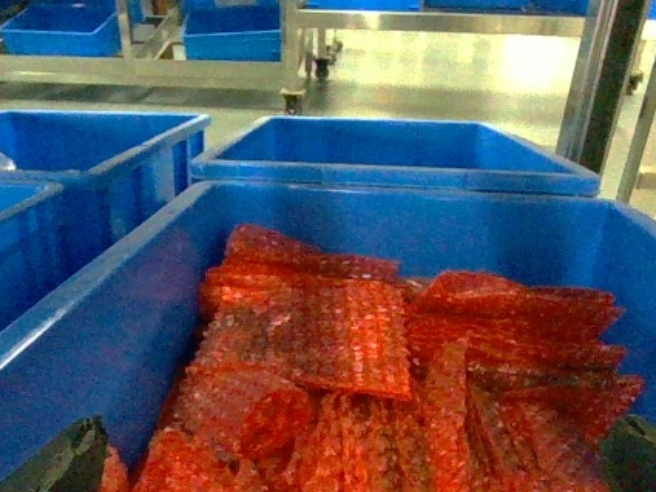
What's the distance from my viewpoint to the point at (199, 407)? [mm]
357

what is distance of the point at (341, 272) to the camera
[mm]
488

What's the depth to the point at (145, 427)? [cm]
35.8

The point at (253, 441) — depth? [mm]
313

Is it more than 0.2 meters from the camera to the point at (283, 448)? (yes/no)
Yes

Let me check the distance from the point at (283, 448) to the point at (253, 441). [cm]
1.6

